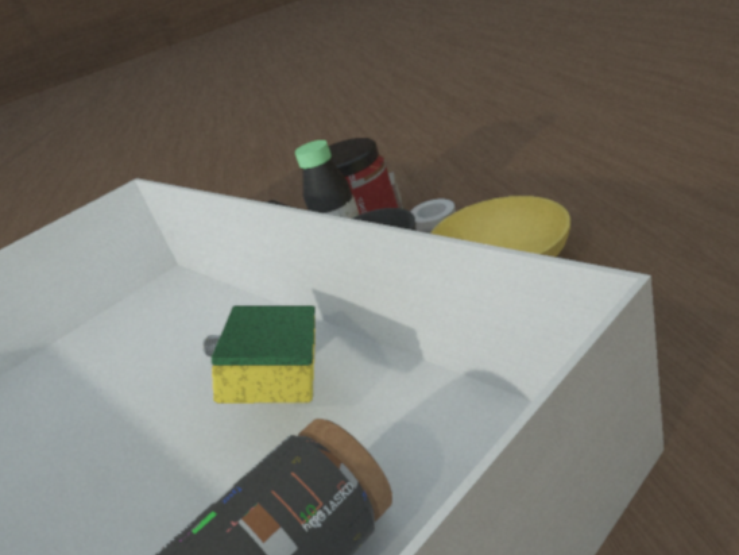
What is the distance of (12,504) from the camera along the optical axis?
475 mm

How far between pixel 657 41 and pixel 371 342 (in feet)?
2.535

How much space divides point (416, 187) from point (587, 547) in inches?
20.78

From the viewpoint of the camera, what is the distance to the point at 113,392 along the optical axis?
56.8cm

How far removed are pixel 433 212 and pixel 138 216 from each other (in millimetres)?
347

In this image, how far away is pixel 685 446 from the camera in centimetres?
35.3

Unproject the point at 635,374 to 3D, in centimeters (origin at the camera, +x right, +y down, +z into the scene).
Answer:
(13.1, 4.8, 30.7)

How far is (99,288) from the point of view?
713mm

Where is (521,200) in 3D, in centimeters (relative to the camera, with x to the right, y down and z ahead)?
(14.3, -7.3, 58.7)

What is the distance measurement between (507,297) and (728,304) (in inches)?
7.23

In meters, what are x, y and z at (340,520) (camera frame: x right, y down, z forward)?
(-0.015, 0.123, 0.315)

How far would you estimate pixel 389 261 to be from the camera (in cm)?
43.9

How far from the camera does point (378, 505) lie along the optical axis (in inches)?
13.18

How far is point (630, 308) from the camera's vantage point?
0.944ft

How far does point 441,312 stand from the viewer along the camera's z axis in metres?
0.428

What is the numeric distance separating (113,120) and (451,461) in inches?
69.12

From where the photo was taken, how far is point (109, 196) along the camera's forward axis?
0.702 m
